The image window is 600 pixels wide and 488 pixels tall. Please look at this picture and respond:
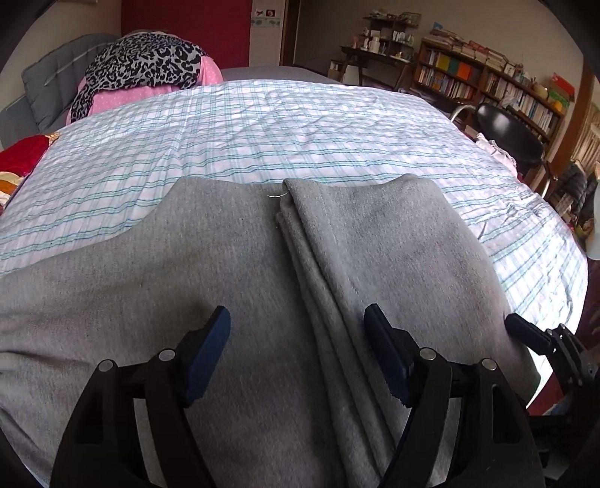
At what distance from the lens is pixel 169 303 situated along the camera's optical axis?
0.132 meters

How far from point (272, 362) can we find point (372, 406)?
0.196 ft

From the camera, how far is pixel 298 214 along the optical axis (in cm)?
16.1

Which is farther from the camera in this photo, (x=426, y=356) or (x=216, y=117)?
(x=216, y=117)

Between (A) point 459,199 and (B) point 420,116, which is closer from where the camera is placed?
(A) point 459,199

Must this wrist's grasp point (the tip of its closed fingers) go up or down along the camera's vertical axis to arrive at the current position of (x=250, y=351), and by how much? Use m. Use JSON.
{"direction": "down", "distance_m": 0.024}

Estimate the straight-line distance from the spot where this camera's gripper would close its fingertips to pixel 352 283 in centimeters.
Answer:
3.6

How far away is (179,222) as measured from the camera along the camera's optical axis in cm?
17.8

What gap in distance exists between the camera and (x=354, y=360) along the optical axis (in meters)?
0.103

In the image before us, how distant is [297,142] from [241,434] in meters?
0.359

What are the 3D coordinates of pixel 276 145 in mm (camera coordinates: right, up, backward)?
(-30, 150, -317)

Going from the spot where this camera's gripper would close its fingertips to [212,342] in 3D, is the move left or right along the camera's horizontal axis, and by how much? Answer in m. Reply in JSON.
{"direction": "left", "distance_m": 0.036}

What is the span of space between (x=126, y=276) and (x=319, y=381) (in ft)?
0.503

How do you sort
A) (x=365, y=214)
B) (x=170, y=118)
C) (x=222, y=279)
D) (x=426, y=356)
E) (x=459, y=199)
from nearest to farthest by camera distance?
(x=426, y=356), (x=222, y=279), (x=365, y=214), (x=459, y=199), (x=170, y=118)

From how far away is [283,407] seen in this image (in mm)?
100

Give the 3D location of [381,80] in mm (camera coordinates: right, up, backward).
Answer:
(1168, 2306, -2434)

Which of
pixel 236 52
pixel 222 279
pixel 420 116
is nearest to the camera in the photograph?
pixel 222 279

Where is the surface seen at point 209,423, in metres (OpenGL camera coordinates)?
(-0.046, -0.093, -0.089)

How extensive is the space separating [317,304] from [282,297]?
0.091 ft

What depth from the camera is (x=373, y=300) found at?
133mm

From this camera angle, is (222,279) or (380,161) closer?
(222,279)

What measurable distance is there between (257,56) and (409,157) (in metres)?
3.565

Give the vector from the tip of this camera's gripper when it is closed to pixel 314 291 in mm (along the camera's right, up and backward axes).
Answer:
(10, 10, -1)

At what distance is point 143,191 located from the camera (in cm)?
22.6

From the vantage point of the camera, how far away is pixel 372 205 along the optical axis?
17.7 centimetres

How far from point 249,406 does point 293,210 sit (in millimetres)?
130

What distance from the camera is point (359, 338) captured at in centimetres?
10.7
